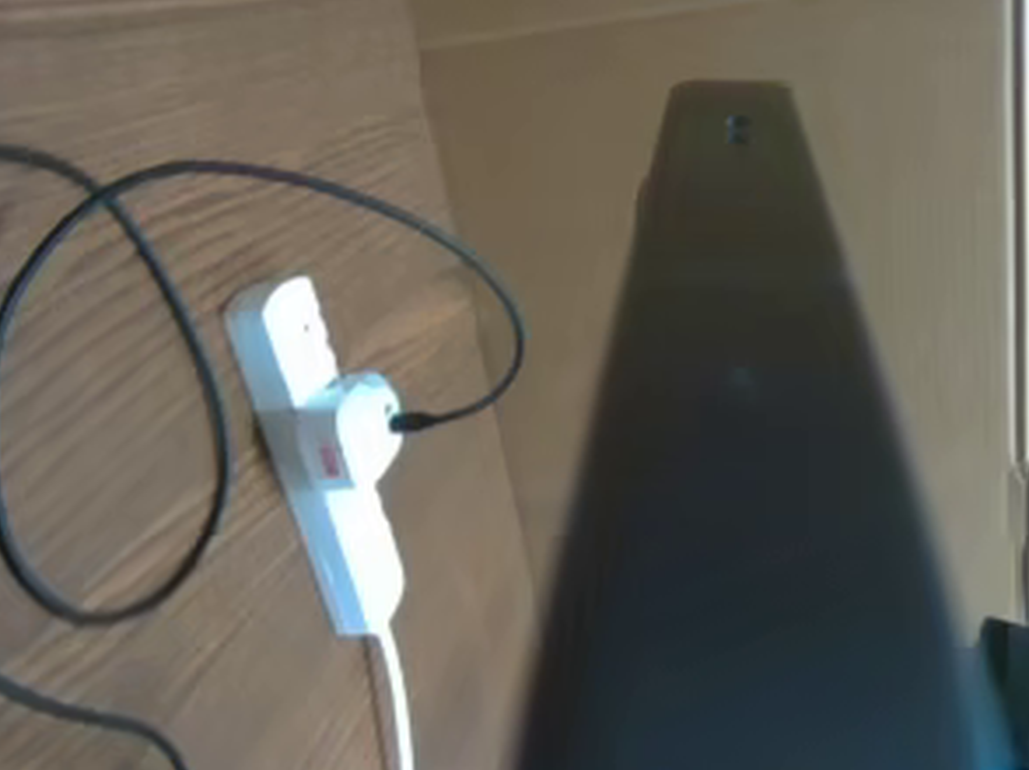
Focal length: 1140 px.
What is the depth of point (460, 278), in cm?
90.8
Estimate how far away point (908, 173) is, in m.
0.849
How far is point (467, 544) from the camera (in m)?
0.872
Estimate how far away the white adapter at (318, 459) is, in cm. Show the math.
Real size ≈ 6.6 cm
Edges: (277, 475), (395, 431)
Size in pixels = √((395 - 277)² + (475 - 431)²) = 126 px
Depth = focal length · real size / size in pixels = 1140 · 6.6 / 126 = 59.7 cm
